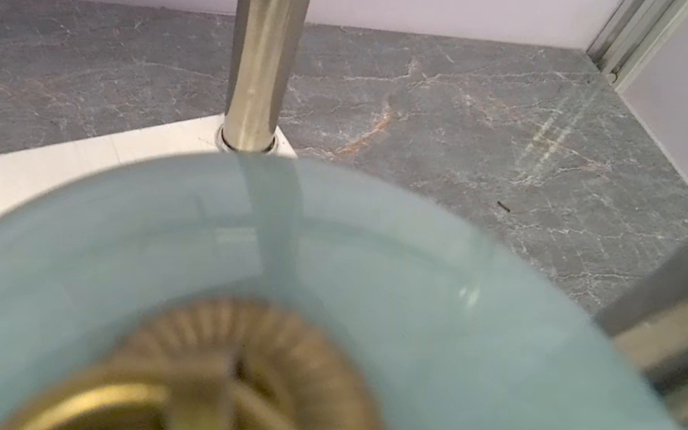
- Tell me the distance from the viewpoint to the spot at pixel [541, 29].
- 22.2 in.
- distance camera the spot at pixel [665, 59]
- 21.9 in.
- Say the depth of the spot at pixel [551, 225].
- 15.4 in.
- Find the distance between the spot at pixel [457, 124] and the camera.
- 17.1 in.
- So which is further, the spot at pixel [547, 230] or the spot at pixel [486, 84]?
- The spot at pixel [486, 84].
